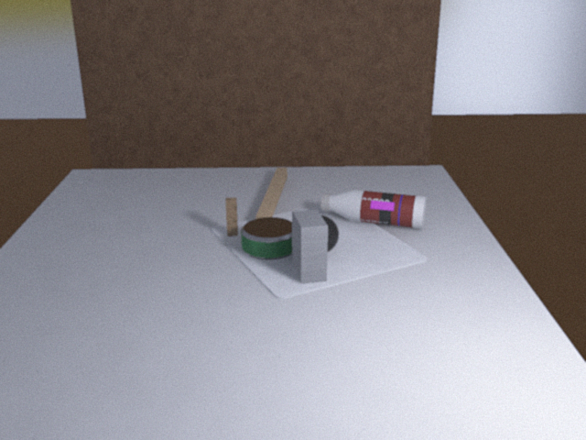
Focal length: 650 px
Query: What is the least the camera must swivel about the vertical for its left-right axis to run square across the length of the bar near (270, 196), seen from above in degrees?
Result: 7
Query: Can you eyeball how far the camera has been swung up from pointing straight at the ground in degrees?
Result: 67
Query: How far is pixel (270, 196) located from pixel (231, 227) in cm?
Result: 13.5
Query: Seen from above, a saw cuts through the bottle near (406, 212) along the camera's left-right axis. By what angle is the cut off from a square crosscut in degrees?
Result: 73
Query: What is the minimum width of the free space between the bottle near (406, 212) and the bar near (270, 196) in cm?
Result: 8.2
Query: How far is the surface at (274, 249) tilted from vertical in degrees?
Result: 0
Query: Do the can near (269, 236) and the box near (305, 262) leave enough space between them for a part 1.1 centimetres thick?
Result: yes
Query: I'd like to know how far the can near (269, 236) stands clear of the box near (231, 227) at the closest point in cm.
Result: 2.5
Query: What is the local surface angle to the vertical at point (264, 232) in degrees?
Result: 90
